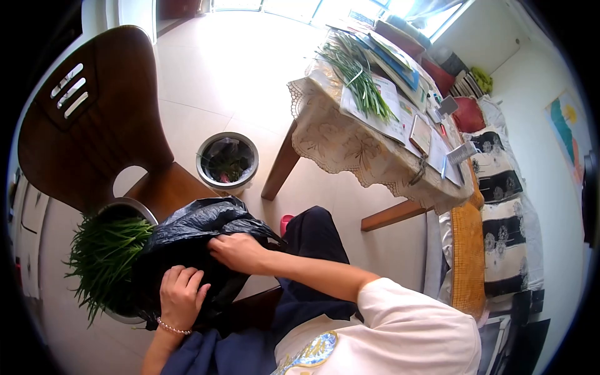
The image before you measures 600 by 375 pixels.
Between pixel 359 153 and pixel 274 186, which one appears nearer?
pixel 359 153

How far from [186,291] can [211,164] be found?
2.314ft

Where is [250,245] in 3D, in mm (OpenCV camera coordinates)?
(-93, 82, 324)

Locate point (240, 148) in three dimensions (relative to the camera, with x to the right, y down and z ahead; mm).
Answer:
(-297, -239, 844)

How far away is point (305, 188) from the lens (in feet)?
3.71

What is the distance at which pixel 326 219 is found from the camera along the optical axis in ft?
1.90

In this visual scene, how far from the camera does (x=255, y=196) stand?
1031 millimetres

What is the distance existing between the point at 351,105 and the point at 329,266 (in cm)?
33.8

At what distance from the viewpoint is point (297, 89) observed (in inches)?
16.09

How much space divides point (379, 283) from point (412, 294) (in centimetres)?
8.2

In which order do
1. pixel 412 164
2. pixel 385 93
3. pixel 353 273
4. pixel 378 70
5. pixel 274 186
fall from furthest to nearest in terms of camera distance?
pixel 274 186
pixel 378 70
pixel 385 93
pixel 412 164
pixel 353 273

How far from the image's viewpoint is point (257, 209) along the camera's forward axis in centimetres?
101.8

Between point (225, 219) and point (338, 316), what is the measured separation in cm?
33.7

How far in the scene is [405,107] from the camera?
493mm

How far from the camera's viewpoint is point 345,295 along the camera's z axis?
31.1cm

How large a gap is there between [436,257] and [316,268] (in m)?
1.22

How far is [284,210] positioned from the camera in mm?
1035

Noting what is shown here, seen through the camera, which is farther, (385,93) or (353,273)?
(385,93)

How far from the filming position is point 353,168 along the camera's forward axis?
49.1 centimetres

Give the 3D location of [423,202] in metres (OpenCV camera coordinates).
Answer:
(0.359, 0.009, 0.494)

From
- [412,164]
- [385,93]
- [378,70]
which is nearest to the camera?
[412,164]

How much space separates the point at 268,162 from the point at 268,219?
35.6 centimetres

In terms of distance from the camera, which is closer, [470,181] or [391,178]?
[391,178]
